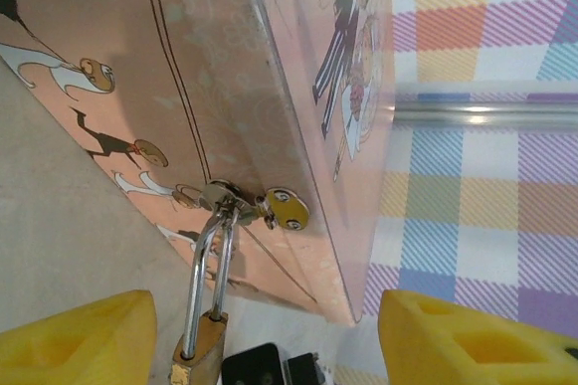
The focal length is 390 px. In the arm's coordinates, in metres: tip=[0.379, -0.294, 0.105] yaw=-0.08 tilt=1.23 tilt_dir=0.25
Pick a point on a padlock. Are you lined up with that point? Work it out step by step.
Padlock: at (194, 341)
Where the gripper would land, going straight down: (20, 265)
Offset right in the image ~ 0.011 m
Offset up in the image ~ -0.019 m
Image right, in the arm's axes = (cos(yaw), sin(yaw)) = (cos(-0.08), sin(-0.08)) = (0.997, -0.080)
Image up, in the arm's axes = (-sin(yaw), cos(yaw)) = (0.080, 0.997)
Move = offset right * image right + offset up * image up = 0.011 * (0.997, -0.080) + (-0.019) * (0.080, 0.997) = (0.009, -0.020) m
Goal = tip + move = (0.379, -0.294) + (0.009, -0.020) = (0.388, -0.314) m
Length of the move = sqrt(0.009**2 + (-0.020)**2) = 0.022 m
Lined up (within 0.02 m)? 0.022 >= 0.02, so no
